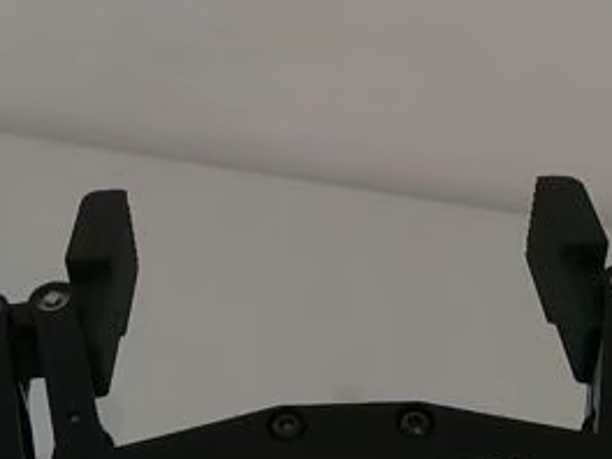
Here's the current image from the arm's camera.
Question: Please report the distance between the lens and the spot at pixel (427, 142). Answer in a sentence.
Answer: From the viewpoint of this photo, the spot at pixel (427, 142) is 0.402 meters away.

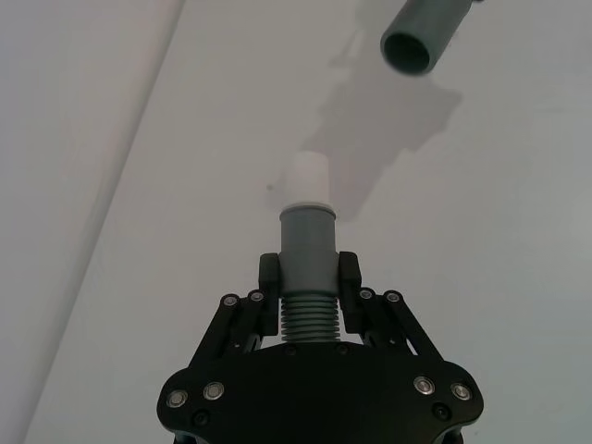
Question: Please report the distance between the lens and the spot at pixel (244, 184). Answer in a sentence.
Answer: From the viewpoint of this photo, the spot at pixel (244, 184) is 0.305 meters away.

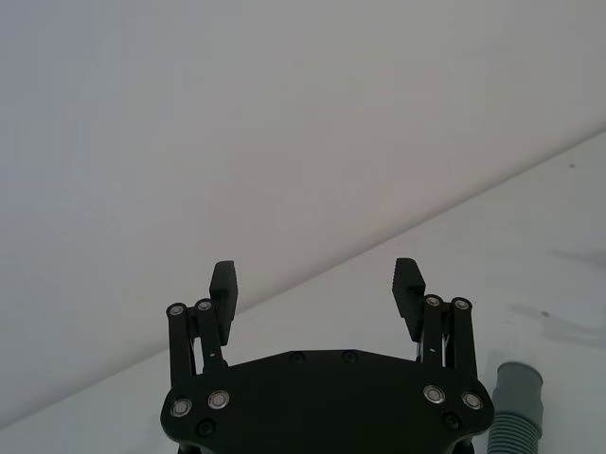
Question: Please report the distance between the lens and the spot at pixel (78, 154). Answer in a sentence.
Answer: From the viewpoint of this photo, the spot at pixel (78, 154) is 0.307 meters away.

